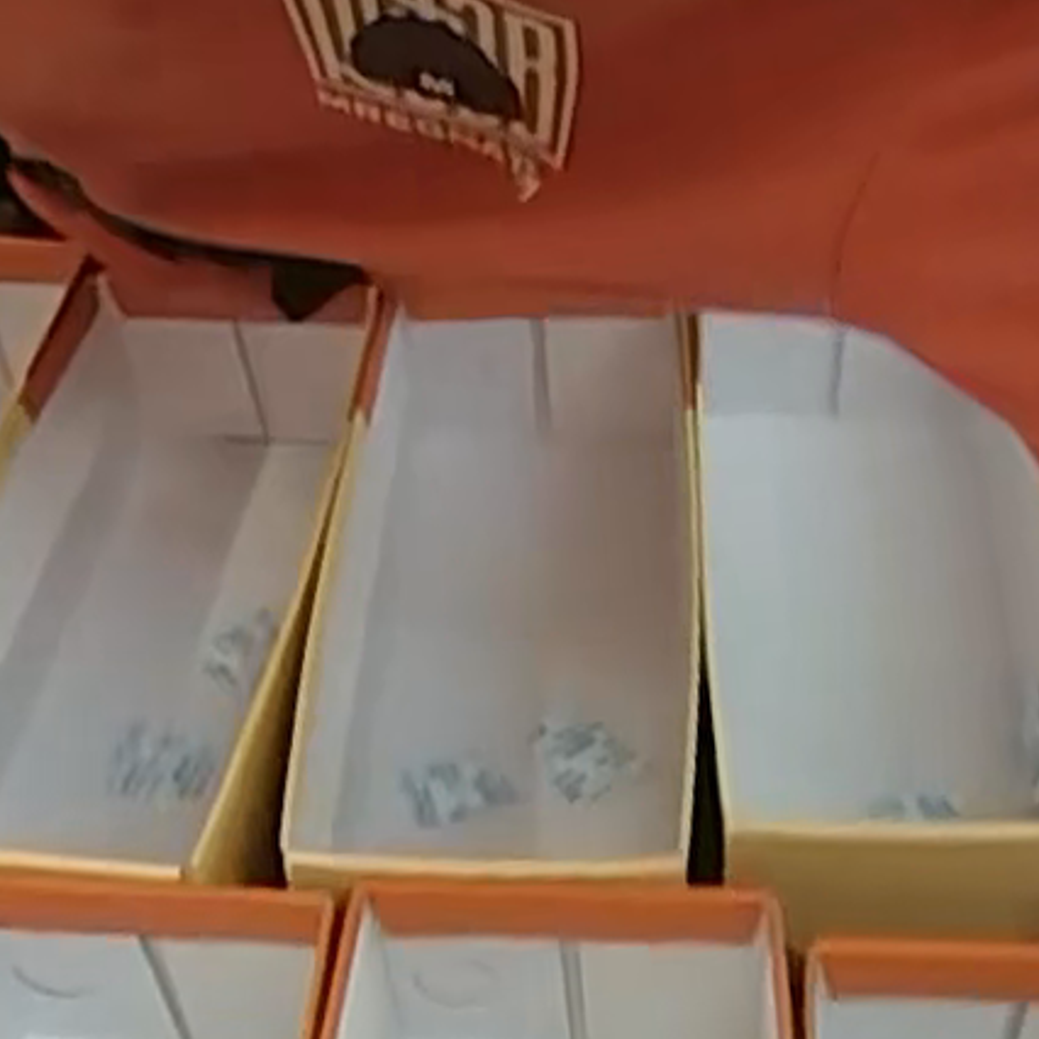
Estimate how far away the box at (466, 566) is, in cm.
60.5
